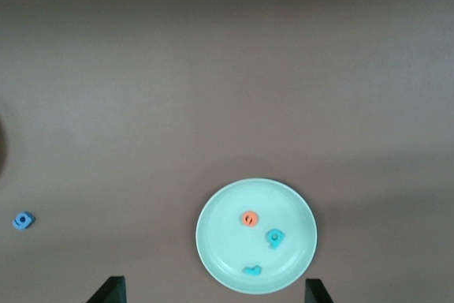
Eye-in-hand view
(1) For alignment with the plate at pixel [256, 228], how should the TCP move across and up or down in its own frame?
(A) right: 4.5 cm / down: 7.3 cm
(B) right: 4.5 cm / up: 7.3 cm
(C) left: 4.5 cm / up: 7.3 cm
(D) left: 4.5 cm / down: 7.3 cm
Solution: A
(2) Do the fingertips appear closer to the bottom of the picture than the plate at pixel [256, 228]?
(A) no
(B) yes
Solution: B
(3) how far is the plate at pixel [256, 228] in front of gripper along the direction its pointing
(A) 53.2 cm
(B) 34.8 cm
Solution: B
